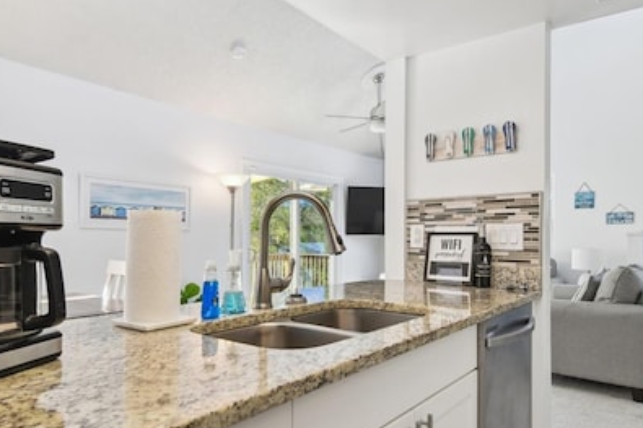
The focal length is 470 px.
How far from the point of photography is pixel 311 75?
4754 mm

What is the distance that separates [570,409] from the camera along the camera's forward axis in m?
3.07

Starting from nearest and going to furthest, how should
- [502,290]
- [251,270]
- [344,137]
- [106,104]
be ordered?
[502,290] → [106,104] → [251,270] → [344,137]

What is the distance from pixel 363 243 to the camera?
714 centimetres

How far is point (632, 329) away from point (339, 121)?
12.5 ft

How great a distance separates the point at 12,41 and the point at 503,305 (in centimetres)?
368

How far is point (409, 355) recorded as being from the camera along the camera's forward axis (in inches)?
46.0

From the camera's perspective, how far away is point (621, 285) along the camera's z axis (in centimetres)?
351

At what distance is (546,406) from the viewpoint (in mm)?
2099

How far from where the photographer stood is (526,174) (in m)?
2.20

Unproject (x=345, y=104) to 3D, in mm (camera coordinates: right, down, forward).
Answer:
(283, -1251, 5476)

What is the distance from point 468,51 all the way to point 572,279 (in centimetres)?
440

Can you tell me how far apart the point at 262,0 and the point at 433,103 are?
1.88 metres

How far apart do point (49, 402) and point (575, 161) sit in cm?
629

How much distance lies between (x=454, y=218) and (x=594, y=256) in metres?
3.94

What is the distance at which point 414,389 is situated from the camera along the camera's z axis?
3.89ft

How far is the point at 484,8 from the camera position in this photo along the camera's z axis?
6.90 feet

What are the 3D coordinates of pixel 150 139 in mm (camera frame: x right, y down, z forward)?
(-1608, -695, 4430)

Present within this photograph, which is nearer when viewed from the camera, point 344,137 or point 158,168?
point 158,168

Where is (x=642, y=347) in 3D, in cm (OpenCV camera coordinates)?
(217, 91, 312)

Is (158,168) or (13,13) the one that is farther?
(158,168)

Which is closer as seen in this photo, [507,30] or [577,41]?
[507,30]

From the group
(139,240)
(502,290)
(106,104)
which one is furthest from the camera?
(106,104)
